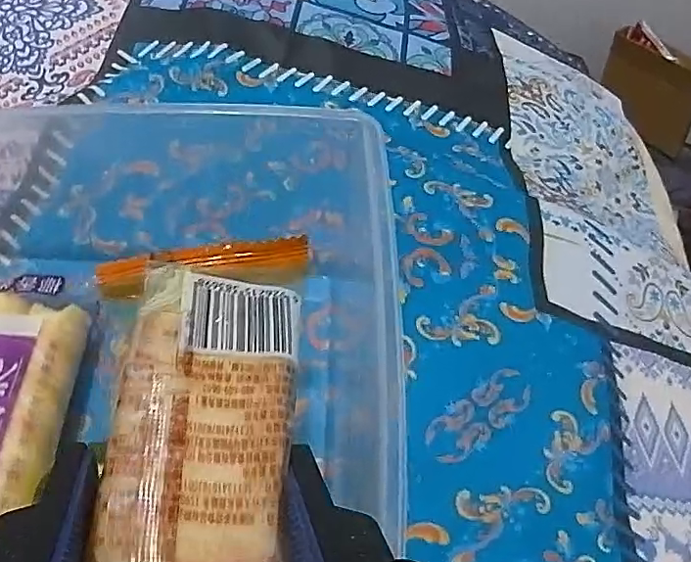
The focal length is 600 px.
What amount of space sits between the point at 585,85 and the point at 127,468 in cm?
41.7

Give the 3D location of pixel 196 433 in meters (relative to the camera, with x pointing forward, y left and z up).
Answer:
(0.108, 0.027, -0.028)

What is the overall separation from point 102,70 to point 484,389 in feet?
0.834

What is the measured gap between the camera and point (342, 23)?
13.61 inches

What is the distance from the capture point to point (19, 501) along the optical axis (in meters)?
0.139

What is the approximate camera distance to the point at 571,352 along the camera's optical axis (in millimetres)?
227

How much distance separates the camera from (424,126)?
31.7cm

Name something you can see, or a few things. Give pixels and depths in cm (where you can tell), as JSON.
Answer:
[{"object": "clear plastic box", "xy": [379, 217]}, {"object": "purple wrapper", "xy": [8, 398], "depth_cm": 15.4}]

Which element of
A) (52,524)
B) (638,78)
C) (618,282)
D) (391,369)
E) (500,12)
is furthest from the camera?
(638,78)

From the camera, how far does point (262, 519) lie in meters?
0.100

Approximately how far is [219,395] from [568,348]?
0.160m

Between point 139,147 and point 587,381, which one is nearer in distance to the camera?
point 139,147

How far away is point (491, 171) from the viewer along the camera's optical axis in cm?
29.6

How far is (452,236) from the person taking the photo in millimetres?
250

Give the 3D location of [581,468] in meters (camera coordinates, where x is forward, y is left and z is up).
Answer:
(0.195, -0.086, -0.062)

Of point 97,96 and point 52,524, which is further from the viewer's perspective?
point 97,96

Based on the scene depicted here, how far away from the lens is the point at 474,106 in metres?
0.337

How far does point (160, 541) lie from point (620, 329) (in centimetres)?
21.6
